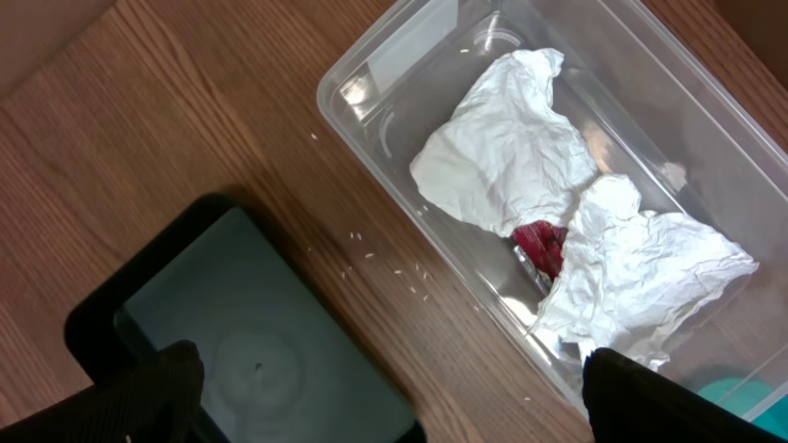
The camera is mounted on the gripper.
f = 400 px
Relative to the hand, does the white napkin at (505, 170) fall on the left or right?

right

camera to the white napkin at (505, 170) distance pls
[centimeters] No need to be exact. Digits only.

31

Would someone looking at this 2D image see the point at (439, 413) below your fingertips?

yes

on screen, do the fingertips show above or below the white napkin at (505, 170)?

below

